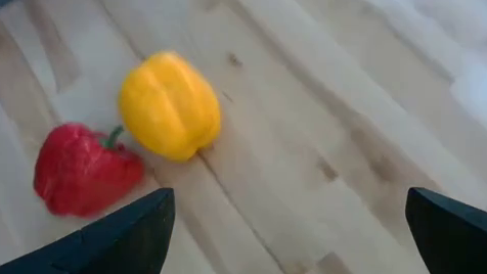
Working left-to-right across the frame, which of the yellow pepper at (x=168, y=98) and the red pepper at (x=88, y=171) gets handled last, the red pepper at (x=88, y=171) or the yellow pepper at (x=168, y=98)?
The yellow pepper.
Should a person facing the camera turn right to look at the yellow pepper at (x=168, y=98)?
Yes.
